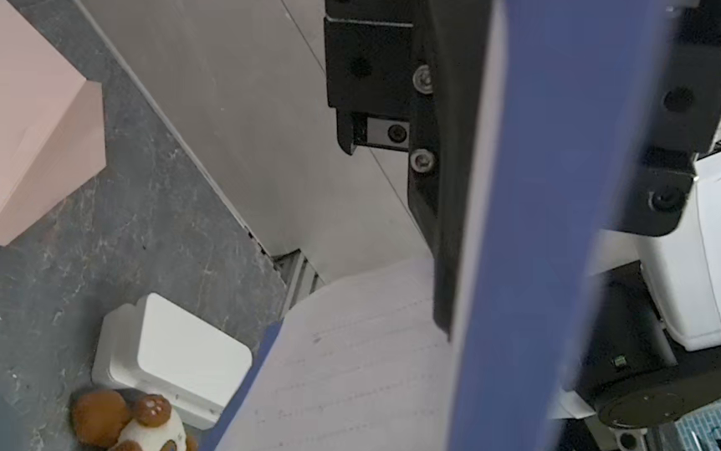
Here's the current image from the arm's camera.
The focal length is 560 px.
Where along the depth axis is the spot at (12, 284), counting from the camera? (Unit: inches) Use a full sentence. The spot at (12, 284) is at a depth of 16.6 inches.
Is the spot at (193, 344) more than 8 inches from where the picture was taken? yes
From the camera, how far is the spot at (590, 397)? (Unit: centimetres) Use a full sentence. Looking through the camera, the spot at (590, 397) is about 41.5 centimetres away.
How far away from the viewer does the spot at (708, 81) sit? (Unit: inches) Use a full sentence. The camera is separated from the spot at (708, 81) by 5.5 inches.
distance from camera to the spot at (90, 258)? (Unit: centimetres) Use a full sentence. Seen from the camera, the spot at (90, 258) lies at a depth of 50.0 centimetres.
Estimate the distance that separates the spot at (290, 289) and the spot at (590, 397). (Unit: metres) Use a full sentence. Taking depth into account, the spot at (290, 289) and the spot at (590, 397) are 0.459 metres apart.
